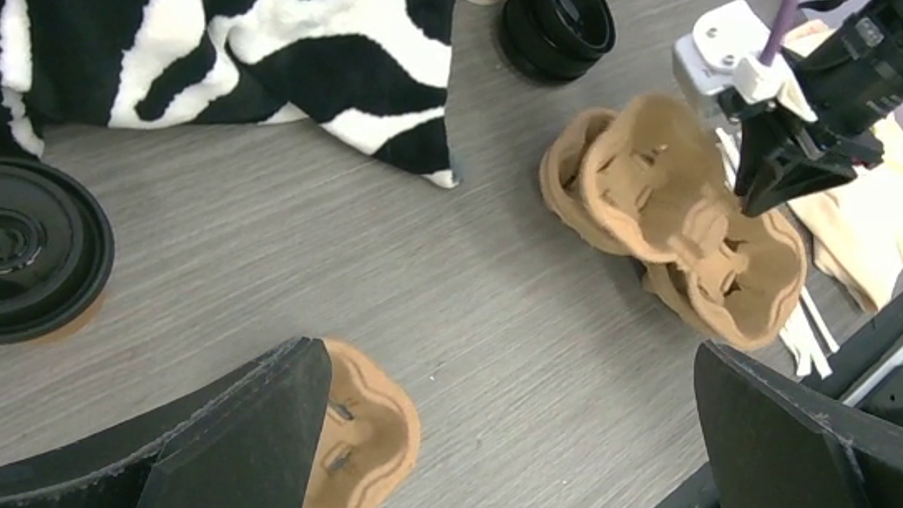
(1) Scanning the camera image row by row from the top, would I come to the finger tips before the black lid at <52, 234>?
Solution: No.
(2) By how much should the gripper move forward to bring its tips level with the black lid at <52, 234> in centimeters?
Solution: About 12.2 cm.
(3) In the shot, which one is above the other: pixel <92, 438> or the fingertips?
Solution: The fingertips.
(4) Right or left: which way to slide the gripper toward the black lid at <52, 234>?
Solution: Left.
